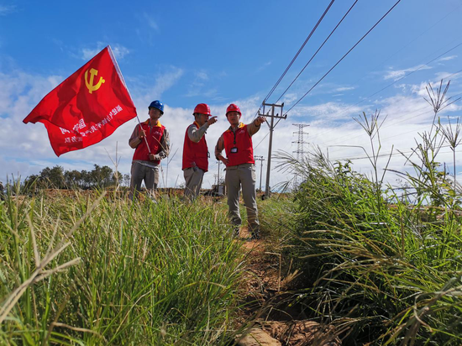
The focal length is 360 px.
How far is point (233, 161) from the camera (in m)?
4.82
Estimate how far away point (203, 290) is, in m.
2.13
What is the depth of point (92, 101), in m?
4.22
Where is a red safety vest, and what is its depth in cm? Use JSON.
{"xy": [195, 152], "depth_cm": 488.1}
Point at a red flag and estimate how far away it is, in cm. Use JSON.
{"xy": [86, 105], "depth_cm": 422.3}
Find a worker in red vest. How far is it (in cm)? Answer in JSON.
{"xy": [240, 167], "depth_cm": 477.9}
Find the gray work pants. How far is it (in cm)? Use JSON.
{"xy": [247, 194], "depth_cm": 468.4}
